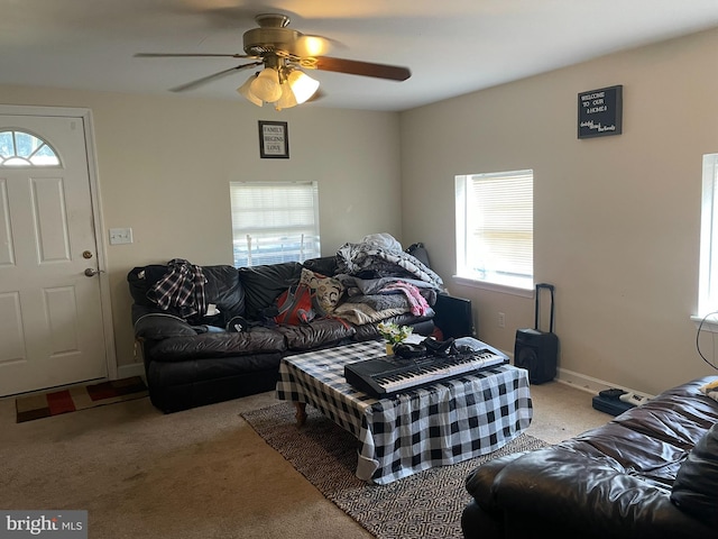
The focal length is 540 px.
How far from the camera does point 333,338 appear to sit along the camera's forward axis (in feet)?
13.0

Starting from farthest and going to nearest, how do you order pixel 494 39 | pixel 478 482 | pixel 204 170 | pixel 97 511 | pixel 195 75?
1. pixel 204 170
2. pixel 195 75
3. pixel 494 39
4. pixel 97 511
5. pixel 478 482

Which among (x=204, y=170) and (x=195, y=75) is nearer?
(x=195, y=75)

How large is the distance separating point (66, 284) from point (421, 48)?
122 inches

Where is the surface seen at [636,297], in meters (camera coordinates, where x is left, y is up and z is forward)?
(-1.77, -0.18, 3.45)

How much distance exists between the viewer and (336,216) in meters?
5.20

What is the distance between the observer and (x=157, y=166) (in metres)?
4.36

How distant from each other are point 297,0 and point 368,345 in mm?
2029

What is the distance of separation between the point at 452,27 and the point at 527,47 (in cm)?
66

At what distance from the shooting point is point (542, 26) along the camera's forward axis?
2.80 m

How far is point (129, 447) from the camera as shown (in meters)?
3.09

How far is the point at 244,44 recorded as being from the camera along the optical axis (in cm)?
272

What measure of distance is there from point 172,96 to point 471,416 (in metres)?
3.37

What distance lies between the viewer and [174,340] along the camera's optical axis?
350 cm

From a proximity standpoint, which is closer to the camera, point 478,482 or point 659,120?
point 478,482

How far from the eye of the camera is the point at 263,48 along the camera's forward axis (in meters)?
2.60

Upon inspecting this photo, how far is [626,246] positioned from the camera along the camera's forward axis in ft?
11.4

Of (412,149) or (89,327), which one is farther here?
(412,149)

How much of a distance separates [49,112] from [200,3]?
2.22 m

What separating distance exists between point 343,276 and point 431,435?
2.04 m

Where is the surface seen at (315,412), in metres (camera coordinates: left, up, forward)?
(0.27, -0.91, 3.45)

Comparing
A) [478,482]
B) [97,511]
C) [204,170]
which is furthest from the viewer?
[204,170]

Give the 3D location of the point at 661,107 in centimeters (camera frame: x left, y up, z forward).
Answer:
(-178, 96, 320)
